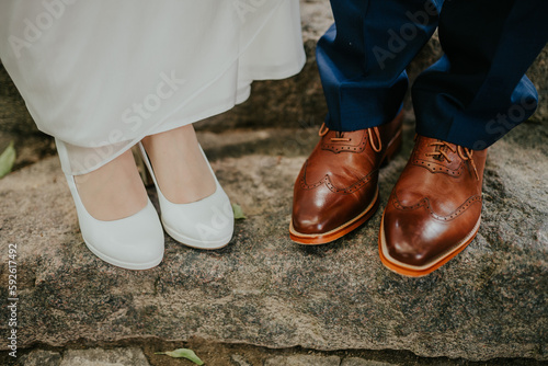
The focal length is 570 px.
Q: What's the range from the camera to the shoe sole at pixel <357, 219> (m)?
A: Close to 0.689 meters.
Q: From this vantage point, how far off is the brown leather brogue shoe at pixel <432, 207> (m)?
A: I'd say 0.636 meters.
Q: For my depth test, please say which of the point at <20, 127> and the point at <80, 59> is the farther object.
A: The point at <20, 127> is deeper.
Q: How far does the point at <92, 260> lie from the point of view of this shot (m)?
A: Estimated at 0.696 meters.
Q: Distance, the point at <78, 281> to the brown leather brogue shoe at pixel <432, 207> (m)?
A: roughly 0.431 meters
